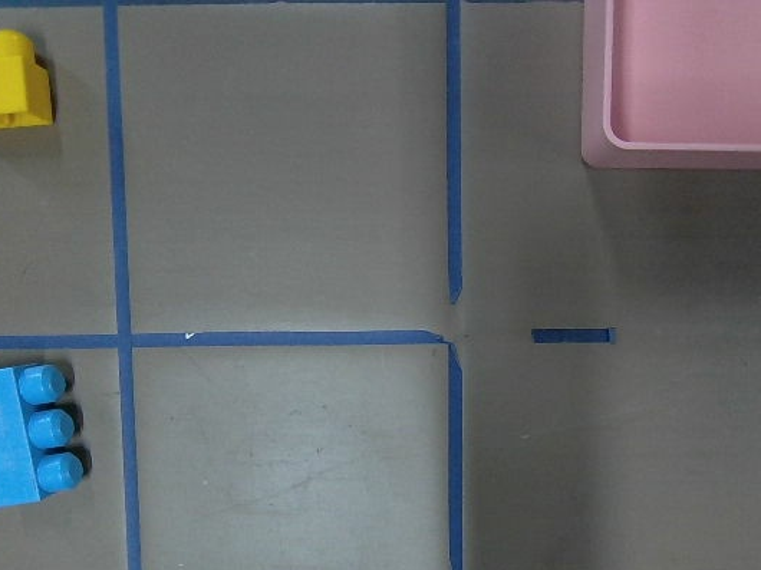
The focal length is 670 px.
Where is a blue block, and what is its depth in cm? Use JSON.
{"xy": [26, 463], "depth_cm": 45.9}
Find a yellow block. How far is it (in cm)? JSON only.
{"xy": [13, 79], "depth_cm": 43.7}
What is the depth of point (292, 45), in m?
0.467
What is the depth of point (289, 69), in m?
0.468
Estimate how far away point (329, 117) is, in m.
0.471
